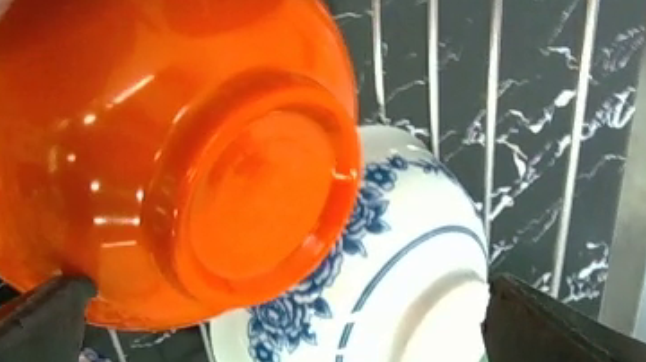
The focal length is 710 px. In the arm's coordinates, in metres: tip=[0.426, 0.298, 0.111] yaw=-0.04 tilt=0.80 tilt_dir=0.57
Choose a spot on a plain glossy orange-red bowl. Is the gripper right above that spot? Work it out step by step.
Plain glossy orange-red bowl: pixel (144, 135)
Where the gripper would land: (245, 268)
Error right in the image ≈ -0.018 m
Error up in the image ≈ 0.035 m
Image right, in the arm's axes = (cos(yaw), sin(yaw)) = (cos(-0.04), sin(-0.04)) = (0.999, -0.040)
Image up, in the arm's axes = (-sin(yaw), cos(yaw)) = (0.040, 0.999)
Move = error right × image right + error up × image up = -0.018 × (0.999, -0.040) + 0.035 × (0.040, 0.999) = (-0.017, 0.036) m
New position = tip + move = (0.426, 0.298) + (-0.017, 0.036) = (0.409, 0.334) m
Length of the move = √((-0.017)² + 0.036²) = 0.040 m
Lined up (within 0.02 m)? 0.040 ≥ 0.02, so no
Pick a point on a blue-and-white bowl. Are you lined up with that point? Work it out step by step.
Blue-and-white bowl: pixel (375, 334)
Where the gripper would land: (245, 268)
Error right in the image ≈ 0.055 m
Error up in the image ≈ -0.049 m
Image right, in the arm's axes = (cos(yaw), sin(yaw)) = (cos(-0.04), sin(-0.04)) = (0.999, -0.040)
Image up, in the arm's axes = (-sin(yaw), cos(yaw)) = (0.040, 0.999)
Move = error right × image right + error up × image up = 0.055 × (0.999, -0.040) + (-0.049) × (0.040, 0.999) = (0.053, -0.051) m
New position = tip + move = (0.426, 0.298) + (0.053, -0.051) = (0.479, 0.247) m
Length of the move = √(0.053² + (-0.051)²) = 0.074 m
Lined up (within 0.02 m)? 0.074 ≥ 0.02, so no
